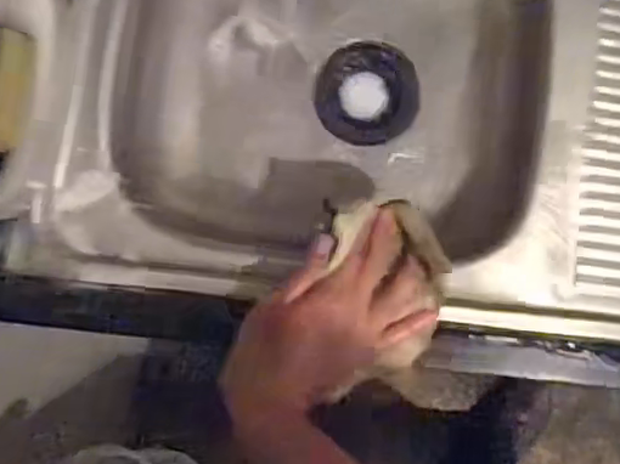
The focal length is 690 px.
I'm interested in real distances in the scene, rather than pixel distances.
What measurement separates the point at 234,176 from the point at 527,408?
3.358ft

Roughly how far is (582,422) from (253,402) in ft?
3.599

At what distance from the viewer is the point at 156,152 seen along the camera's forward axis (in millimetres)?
667

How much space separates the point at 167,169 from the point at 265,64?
140mm

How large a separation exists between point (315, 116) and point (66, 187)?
24.5 centimetres

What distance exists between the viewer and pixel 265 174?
70.3cm

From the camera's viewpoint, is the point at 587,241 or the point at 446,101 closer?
the point at 587,241

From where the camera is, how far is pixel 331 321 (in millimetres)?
531

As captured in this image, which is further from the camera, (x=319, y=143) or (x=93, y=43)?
(x=319, y=143)

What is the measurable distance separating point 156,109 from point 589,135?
1.310ft

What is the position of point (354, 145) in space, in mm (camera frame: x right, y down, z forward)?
(46, -90, 716)

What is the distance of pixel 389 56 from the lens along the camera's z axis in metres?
0.698

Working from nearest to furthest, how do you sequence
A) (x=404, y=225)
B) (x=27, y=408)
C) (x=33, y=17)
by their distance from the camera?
1. (x=33, y=17)
2. (x=404, y=225)
3. (x=27, y=408)

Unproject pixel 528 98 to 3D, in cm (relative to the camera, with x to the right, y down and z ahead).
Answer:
(21.4, -13.0, 65.1)

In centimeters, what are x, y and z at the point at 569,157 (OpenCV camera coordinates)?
(23.5, -6.7, 60.2)

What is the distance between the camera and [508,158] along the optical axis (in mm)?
671

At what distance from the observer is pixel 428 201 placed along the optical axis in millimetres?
703

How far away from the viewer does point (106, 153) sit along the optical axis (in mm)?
609

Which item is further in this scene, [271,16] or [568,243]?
[271,16]

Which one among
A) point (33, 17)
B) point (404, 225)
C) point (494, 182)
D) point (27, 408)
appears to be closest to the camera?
point (33, 17)

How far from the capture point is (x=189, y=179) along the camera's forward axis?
68.2 cm

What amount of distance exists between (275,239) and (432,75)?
0.750 feet

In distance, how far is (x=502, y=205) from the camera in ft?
2.218
